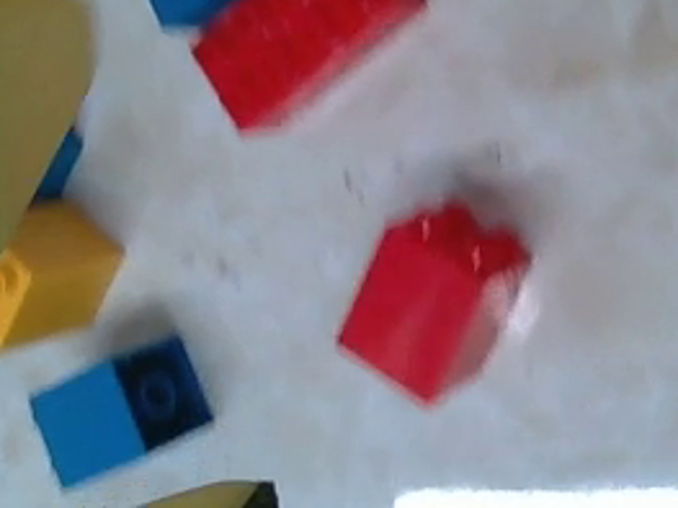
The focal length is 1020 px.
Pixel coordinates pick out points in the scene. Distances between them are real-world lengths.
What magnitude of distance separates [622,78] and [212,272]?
14.8cm

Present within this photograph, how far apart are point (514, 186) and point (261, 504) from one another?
197 millimetres

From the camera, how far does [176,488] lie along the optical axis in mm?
359

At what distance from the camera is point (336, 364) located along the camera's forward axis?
0.32 meters

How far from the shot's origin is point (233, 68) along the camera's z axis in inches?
11.61

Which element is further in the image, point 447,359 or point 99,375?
point 99,375

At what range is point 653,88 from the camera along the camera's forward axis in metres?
0.25

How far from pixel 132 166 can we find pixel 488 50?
0.435 ft

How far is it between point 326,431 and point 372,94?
0.10 meters

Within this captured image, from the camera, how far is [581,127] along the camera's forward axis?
26.2cm

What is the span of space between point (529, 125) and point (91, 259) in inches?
6.01

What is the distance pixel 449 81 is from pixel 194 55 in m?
0.07

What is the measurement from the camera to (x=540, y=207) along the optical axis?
0.893 feet

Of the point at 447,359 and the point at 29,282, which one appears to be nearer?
the point at 447,359

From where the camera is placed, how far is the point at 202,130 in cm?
33.0

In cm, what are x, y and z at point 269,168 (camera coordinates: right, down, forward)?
(-2.0, -2.7, 31.8)

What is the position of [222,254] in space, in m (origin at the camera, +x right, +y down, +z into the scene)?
(-0.035, -0.001, 0.333)

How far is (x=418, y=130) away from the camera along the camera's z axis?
0.947ft

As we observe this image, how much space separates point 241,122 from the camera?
0.30m

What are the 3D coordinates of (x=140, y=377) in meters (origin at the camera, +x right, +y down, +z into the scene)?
(-0.059, 0.037, 0.330)
